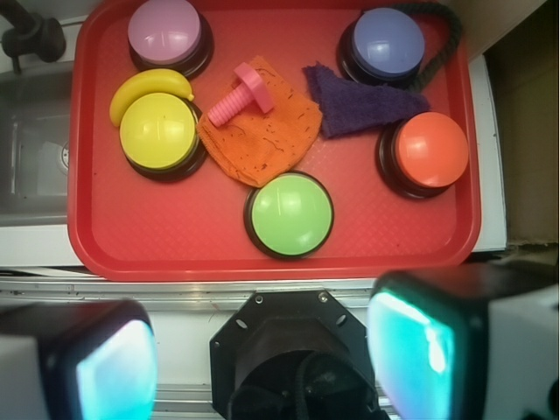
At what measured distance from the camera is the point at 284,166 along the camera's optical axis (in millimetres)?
265

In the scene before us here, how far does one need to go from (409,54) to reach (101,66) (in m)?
0.31

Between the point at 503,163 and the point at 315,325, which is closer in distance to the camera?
the point at 315,325

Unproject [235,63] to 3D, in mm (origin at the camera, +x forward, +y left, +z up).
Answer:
(297, 32, 158)

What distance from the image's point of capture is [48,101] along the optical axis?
29.1 centimetres

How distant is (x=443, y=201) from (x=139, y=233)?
0.31 metres

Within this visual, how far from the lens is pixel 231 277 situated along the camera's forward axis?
277 mm

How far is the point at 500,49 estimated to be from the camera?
0.968 feet

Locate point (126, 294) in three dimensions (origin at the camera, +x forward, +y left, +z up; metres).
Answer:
(0.279, 0.138, -0.079)

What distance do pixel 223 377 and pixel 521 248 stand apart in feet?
1.09

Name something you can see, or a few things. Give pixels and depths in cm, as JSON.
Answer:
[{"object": "purple cloth", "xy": [354, 101], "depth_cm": 27.6}, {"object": "orange button", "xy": [430, 150], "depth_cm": 25.7}, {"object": "lavender-blue button", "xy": [388, 45], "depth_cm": 26.5}, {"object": "red tray", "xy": [175, 249], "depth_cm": 28.4}, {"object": "small bright-pink toy bolt", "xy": [241, 98], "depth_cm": 25.8}, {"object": "toy banana", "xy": [144, 87], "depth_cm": 26.1}]

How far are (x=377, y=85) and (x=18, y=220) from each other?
393 millimetres

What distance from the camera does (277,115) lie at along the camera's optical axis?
0.28 metres

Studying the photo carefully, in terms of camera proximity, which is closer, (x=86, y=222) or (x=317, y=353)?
(x=317, y=353)

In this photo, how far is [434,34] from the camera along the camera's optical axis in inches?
11.72

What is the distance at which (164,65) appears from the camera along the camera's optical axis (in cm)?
27.4

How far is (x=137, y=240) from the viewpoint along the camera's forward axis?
0.28 meters
